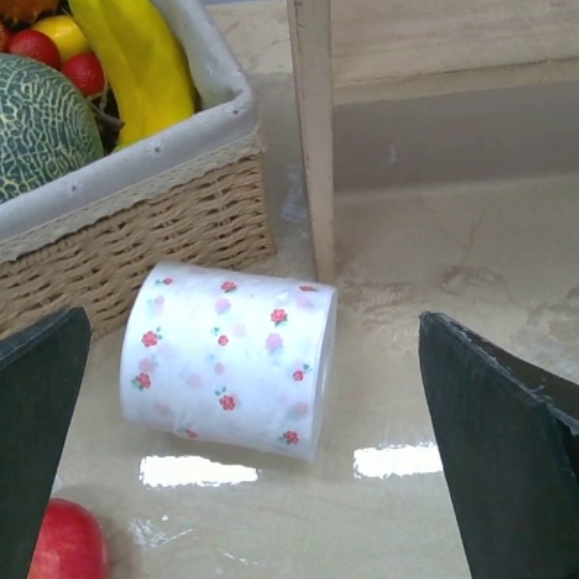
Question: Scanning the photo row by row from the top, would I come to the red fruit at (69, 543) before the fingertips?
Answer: no

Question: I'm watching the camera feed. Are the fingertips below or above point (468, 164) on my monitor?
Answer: below

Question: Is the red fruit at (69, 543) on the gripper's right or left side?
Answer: left

